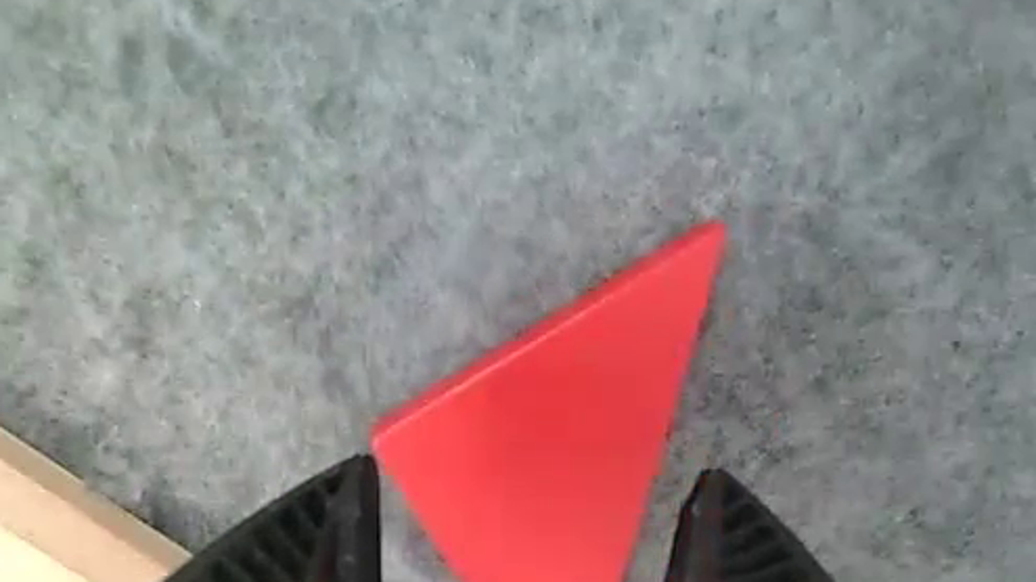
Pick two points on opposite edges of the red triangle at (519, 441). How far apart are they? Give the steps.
Real span ≈ 4.9 cm
Endpoints: (402, 406), (655, 482)
Apparent span = √((655 - 402)² + (482 - 406)²) = 264 px
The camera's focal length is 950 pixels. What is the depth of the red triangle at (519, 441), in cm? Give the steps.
Distance from the camera = focal length · real span / apparent span = 950 · 4.9 / 264 = 17.6 cm
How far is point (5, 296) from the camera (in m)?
0.16
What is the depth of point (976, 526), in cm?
17.7
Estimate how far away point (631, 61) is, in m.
0.16
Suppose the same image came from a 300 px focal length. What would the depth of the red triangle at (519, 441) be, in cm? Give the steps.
Distance from the camera = focal length · real span / apparent span = 300 · 4.9 / 264 = 5.6 cm
